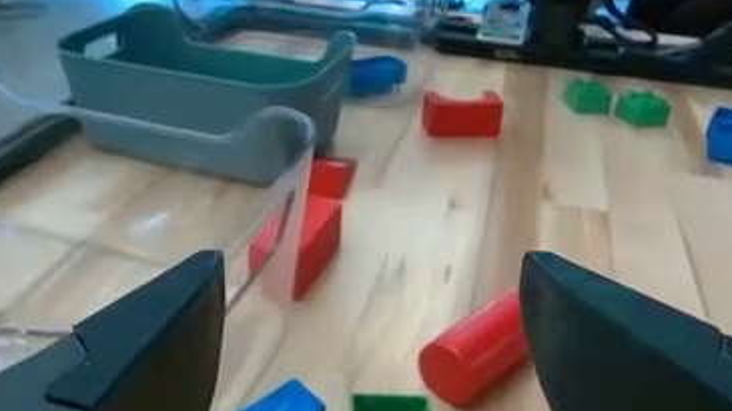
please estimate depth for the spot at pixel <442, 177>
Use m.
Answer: approximately 0.472 m
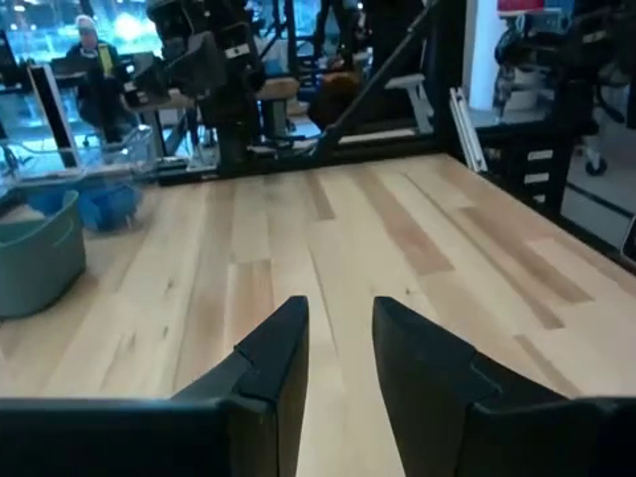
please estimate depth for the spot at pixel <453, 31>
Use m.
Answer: approximately 0.672 m
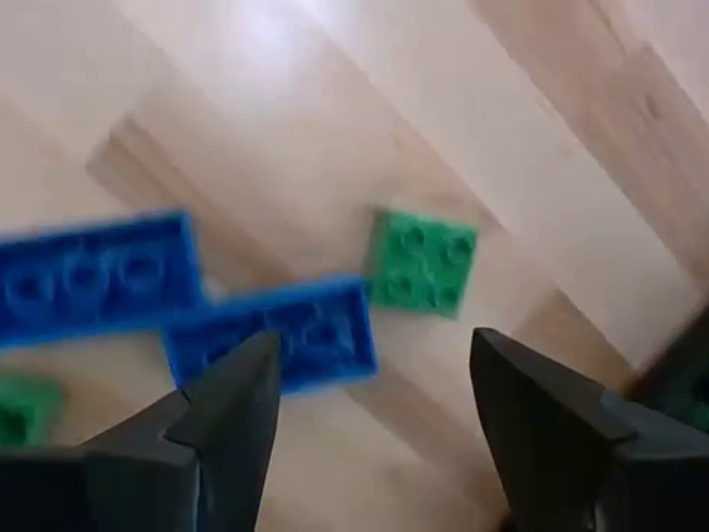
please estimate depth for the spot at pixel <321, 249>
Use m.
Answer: approximately 0.179 m
